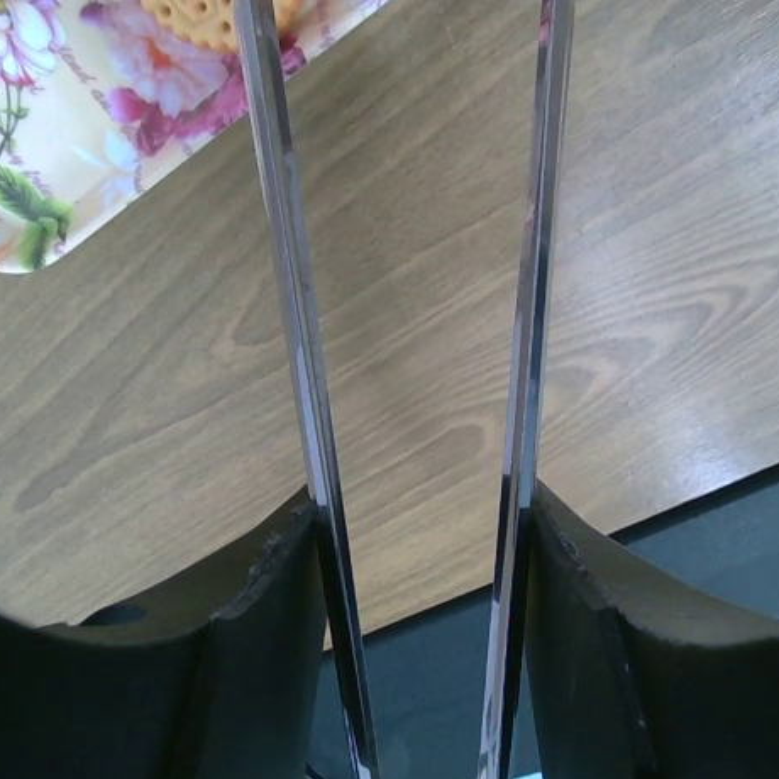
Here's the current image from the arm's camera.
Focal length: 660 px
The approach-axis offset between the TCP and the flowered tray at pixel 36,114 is 104 mm.
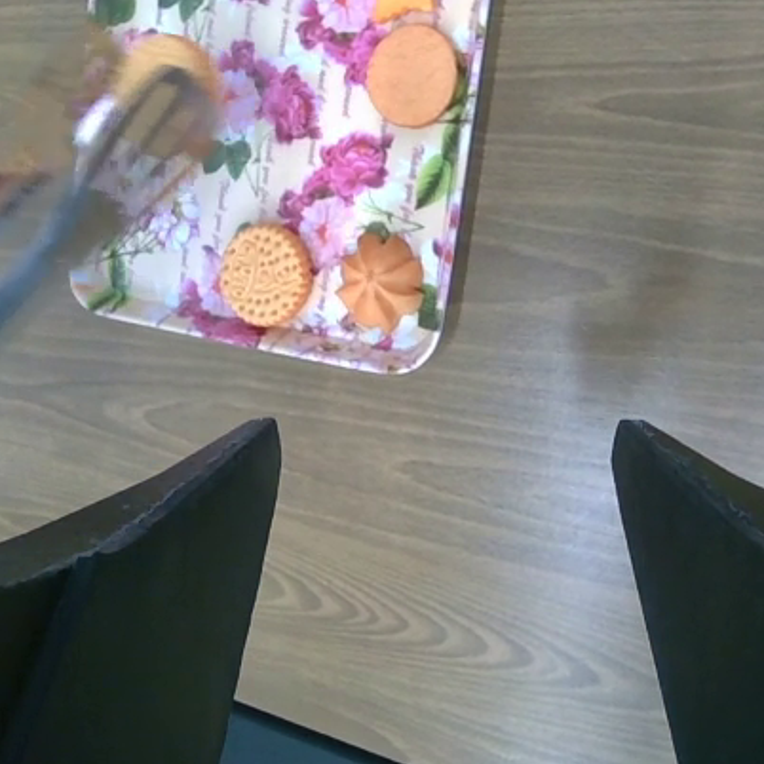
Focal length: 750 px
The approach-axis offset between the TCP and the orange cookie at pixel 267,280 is 161 mm.
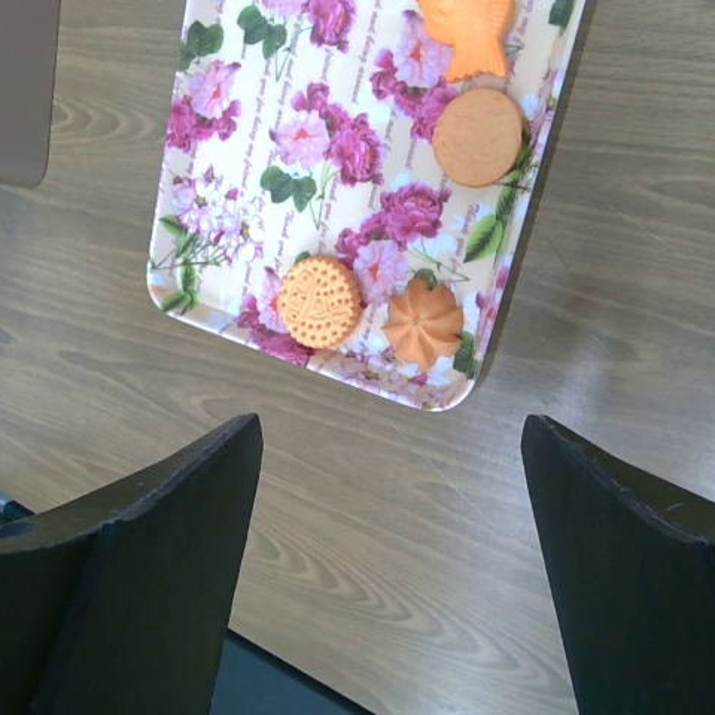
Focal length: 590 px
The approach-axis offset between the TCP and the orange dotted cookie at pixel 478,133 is 164 mm.
